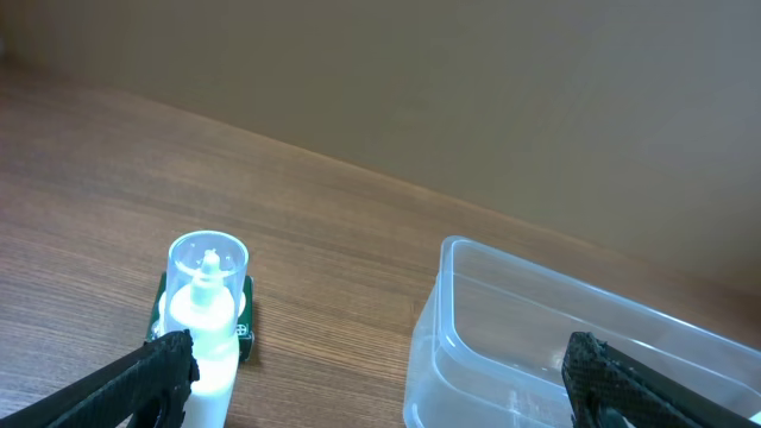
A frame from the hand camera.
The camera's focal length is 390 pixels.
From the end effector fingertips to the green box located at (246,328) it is 0.196 m.
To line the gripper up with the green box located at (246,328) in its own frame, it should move 0.091 m to the left and 0.114 m down.
